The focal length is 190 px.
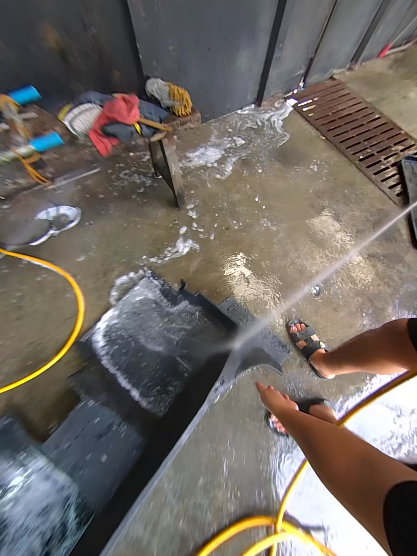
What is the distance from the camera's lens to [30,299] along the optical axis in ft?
3.173

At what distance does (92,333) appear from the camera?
0.886m

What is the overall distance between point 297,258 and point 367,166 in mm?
1010

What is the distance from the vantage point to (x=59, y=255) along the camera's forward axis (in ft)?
3.422

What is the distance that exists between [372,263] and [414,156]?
1085mm

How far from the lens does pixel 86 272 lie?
100.6cm

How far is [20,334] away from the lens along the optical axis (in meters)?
0.914

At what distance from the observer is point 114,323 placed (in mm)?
902

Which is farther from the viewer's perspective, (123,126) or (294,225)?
(294,225)

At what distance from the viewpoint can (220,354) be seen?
31.20 inches

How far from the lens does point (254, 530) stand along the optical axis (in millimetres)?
694

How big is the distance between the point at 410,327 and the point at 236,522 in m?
0.900

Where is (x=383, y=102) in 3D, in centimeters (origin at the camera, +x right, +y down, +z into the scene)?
(155.9, -157.0, 172.1)

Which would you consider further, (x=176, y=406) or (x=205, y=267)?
(x=205, y=267)

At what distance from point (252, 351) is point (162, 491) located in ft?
2.017

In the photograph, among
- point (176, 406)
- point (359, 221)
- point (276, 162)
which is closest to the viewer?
point (176, 406)

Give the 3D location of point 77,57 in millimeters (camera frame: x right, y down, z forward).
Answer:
(-582, -979, 856)

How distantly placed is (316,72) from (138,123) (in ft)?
6.820

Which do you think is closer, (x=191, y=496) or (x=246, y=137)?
(x=191, y=496)

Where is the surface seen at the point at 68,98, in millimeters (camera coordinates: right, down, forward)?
(-672, -861, 924)

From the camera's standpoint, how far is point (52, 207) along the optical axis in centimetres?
114.1

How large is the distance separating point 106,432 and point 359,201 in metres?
1.820

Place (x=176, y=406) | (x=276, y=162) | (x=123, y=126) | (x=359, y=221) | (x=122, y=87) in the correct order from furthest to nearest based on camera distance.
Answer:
(x=276, y=162) → (x=359, y=221) → (x=122, y=87) → (x=176, y=406) → (x=123, y=126)
